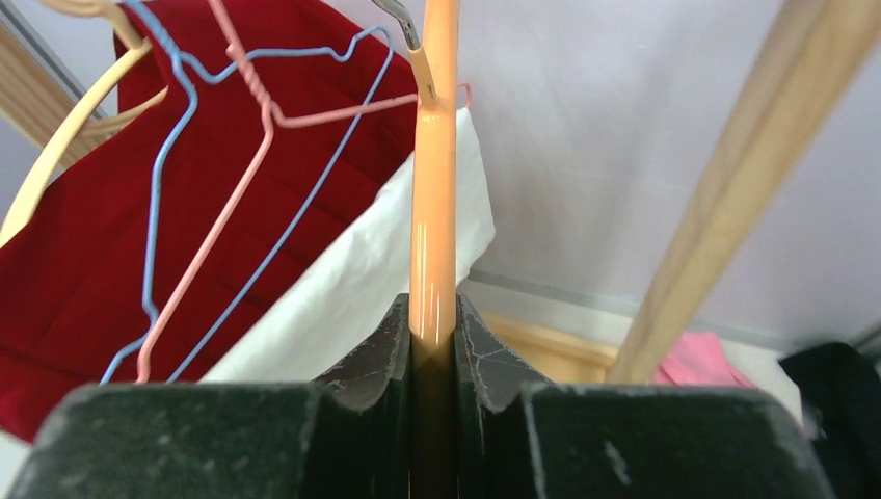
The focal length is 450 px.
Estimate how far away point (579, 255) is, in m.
0.63
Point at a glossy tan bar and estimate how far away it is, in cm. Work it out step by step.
Pixel: (432, 243)
Opposite edges: (411, 249), (454, 249)
Size in the image = 454 - 411 = 43 px
Physical size ≈ 1.1 cm
Depth = focal length * physical size / size in the image = 450 * 1.1 / 43 = 11.5 cm
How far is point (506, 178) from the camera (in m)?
0.57
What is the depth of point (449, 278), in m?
0.11
